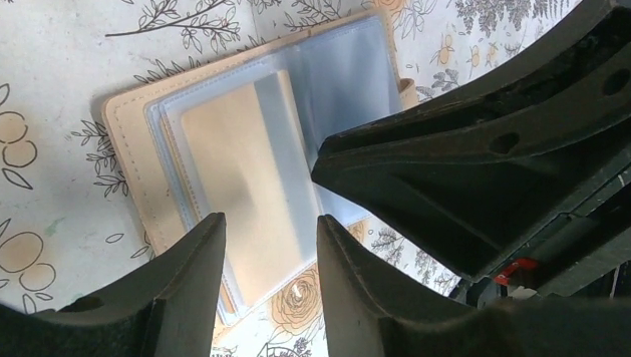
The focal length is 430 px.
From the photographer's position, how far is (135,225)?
0.476 ft

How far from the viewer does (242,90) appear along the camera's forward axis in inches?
6.64

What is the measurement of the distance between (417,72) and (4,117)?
0.219 m

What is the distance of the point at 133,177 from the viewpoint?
5.52 inches

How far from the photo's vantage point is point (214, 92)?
159 mm

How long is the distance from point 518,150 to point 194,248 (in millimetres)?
100

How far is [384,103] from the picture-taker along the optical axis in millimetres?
228

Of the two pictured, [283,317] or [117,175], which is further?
[283,317]

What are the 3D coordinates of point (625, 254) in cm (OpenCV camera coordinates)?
(9.7, 2.4, 14.4)

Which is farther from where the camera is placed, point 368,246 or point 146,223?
point 368,246

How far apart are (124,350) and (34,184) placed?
0.095 meters

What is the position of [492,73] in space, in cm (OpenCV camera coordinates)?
(6.7, -4.0, 17.0)

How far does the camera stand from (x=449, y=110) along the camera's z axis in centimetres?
17.0

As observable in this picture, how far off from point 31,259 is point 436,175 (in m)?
0.140

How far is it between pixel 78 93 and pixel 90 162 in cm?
2.2

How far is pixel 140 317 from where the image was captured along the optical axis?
0.203ft

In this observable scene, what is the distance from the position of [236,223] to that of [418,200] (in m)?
0.074

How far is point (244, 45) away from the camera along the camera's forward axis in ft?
0.554

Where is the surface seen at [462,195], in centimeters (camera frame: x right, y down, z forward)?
(5.5, 0.6, 16.9)

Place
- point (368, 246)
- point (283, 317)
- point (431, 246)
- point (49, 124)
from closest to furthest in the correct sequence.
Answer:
point (49, 124), point (431, 246), point (283, 317), point (368, 246)

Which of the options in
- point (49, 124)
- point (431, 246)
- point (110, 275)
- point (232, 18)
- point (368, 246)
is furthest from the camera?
point (368, 246)

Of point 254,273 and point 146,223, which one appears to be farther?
point 254,273

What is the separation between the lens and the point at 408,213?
18.6 centimetres
